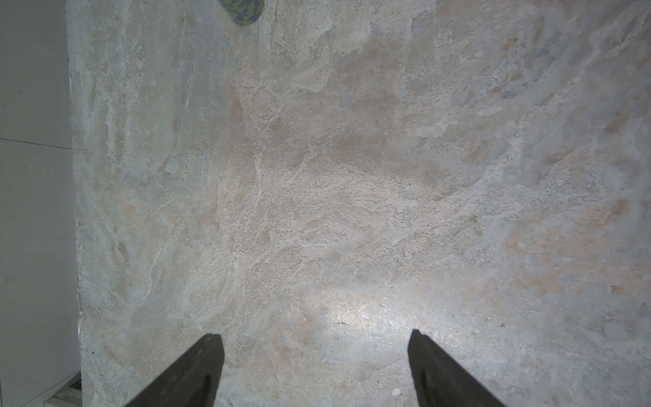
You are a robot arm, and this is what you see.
The left/right displacement of the small camouflage-patterned cylinder relative to the tool tip is 2.8 inches left.
Projected onto the approach axis, the distance from the fingertips to the small camouflage-patterned cylinder comes to 7.9 inches.
